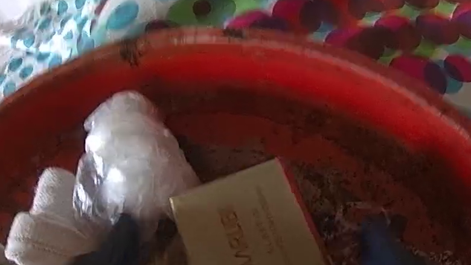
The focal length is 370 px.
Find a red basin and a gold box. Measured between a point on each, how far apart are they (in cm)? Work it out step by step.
Red basin: at (376, 87), depth ~ 14.9 cm
Gold box: at (255, 237), depth ~ 11.3 cm
Offset across the image ~ 7.2 cm
Depth offset = 14.9 - 11.3 = 3.6 cm
Total distance = sqrt(offset across the image**2 + depth offset**2) = sqrt(7.2**2 + 3.6**2) = 8.0 cm
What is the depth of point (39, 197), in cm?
13.9
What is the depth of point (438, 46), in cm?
20.3
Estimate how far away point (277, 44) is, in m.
0.163
